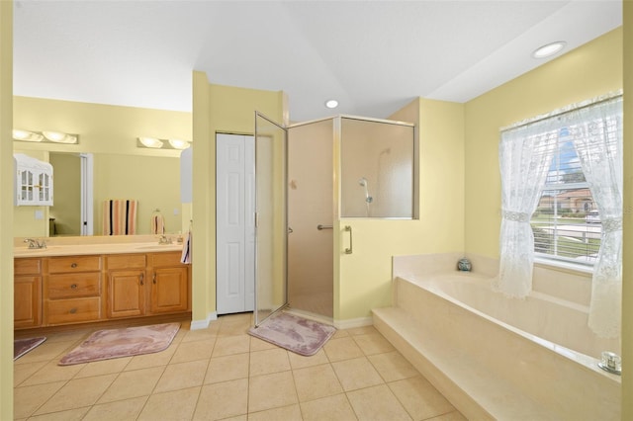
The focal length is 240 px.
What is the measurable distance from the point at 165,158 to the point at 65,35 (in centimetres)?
142

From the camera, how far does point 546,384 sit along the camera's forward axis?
1.28 metres

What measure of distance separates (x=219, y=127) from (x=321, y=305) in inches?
92.8

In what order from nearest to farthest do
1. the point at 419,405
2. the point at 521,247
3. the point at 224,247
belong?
the point at 419,405, the point at 521,247, the point at 224,247

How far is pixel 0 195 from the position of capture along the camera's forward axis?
2.43 ft

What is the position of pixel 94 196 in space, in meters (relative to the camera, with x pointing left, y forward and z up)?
(2.67, 2.91, 0.17)

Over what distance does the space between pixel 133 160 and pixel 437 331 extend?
386 cm

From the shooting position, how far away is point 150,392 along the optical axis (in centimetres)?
158

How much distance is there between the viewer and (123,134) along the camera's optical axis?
306 centimetres

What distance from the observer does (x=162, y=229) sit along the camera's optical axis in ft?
10.2

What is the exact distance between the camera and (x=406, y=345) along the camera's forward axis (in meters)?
1.95

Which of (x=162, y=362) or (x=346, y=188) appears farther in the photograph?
(x=346, y=188)

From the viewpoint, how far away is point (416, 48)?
202cm

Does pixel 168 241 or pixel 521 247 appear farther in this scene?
pixel 168 241

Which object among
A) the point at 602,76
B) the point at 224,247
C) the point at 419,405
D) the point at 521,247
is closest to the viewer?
the point at 419,405

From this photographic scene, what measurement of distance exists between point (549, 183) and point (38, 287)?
15.9 ft

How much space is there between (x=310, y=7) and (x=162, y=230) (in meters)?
2.92

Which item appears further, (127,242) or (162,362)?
(127,242)

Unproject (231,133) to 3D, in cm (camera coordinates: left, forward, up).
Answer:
(95, 273, 86)

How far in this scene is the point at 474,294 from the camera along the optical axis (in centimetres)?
242

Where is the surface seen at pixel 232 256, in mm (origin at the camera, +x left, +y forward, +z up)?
(957, 2768, -526)

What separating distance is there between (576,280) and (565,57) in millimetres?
1793

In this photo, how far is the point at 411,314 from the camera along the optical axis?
7.76 ft
